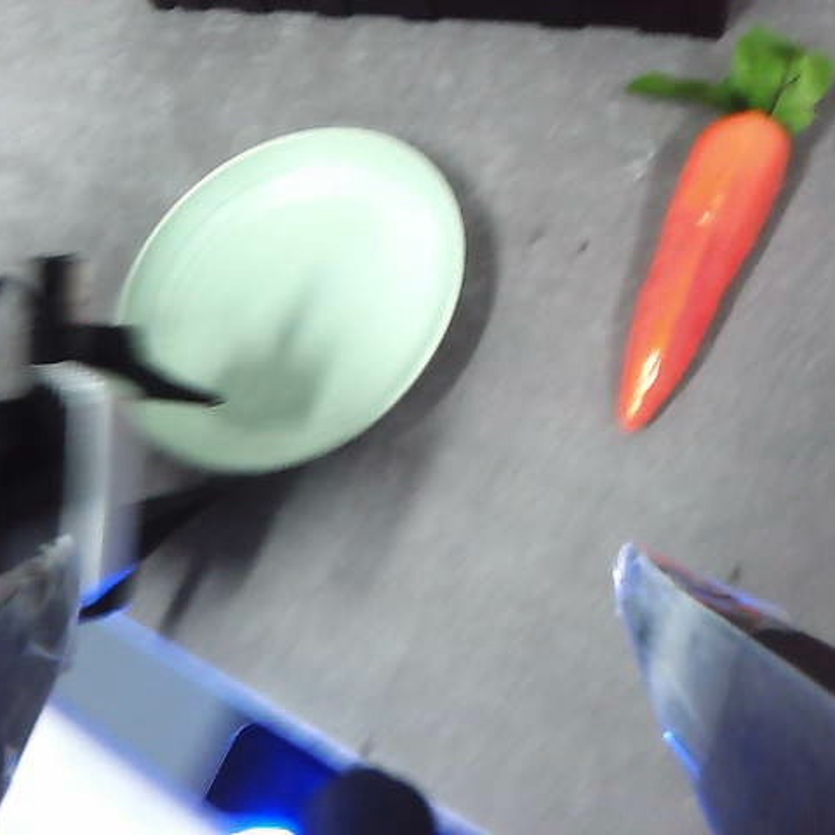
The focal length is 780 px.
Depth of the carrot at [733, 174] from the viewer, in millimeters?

325 mm

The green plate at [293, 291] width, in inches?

8.2 in

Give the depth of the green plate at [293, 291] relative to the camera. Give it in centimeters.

43.4 cm

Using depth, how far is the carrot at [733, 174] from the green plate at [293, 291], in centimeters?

22.1 cm

